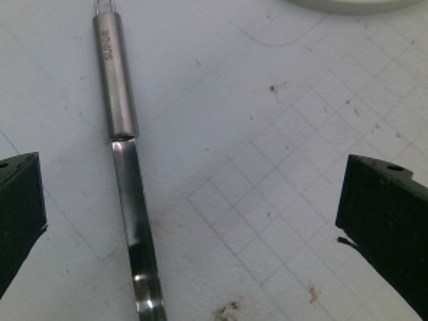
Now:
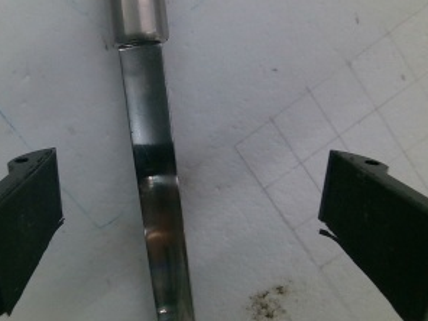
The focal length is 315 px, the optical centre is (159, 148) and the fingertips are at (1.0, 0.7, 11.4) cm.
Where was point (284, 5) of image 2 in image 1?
[206, 113]
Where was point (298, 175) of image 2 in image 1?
[232, 215]
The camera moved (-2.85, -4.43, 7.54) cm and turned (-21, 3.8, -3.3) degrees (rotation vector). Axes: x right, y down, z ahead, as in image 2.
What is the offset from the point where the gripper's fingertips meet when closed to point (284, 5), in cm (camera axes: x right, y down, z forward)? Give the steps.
In image 1: (206, 113)
Lens distortion: small
With the camera's turn undone = (206, 113) rotated by (21, -3.8, 3.3) degrees = (195, -11)
Parallax in x = 195 - 284 = -89 px
Pixels from centre = 195 - 159 = 36 px
Depth = (focal length * move right - pixels from centre * move ahead) / parallax = (315 * (-2.85) - 36 * 7.54) / (-89) = (-897.75 - 271.44) / (-89) = -1169.19 / (-89) = 13.1 cm
Right of the camera = (x - centre x) * depth / focal length = (284 - 159) * 13.1 / 315 = 5.2 cm
Down from the camera = (y - centre y) * depth / focal length = (5 - 148) * 13.1 / 315 = -5.9 cm
From the fingertips = (right, down, depth) - fingertips = (5.2, -5.9, 13.1) - (1.0, 0.7, 11.4) = (4.2, -6.6, 1.7) cm
Between the fingers? no
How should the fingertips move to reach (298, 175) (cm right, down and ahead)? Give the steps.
In image 1: (232, 215)
Lens distortion: small
With the camera's turn undone = (232, 215) rotated by (21, -3.8, 3.3) degrees = (209, 101)
Parallax in x = 209 - 298 = -89 px
Pixels from centre = 209 - 159 = 50 px
Depth = (focal length * move right - pixels from centre * move ahead) / parallax = (315 * (-2.85) - 50 * 7.54) / (-89) = (-897.75 - 377) / (-89) = -1274.75 / (-89) = 14.3 cm
Right of the camera = (x - centre x) * depth / focal length = (298 - 159) * 14.3 / 315 = 6.3 cm
Down from the camera = (y - centre y) * depth / focal length = (175 - 148) * 14.3 / 315 = 1.2 cm
From the fingertips = (right, down, depth) - fingertips = (6.3, 1.2, 14.3) - (1.0, 0.7, 11.4) = (5.3, 0.5, 2.9) cm
Between the fingers? no
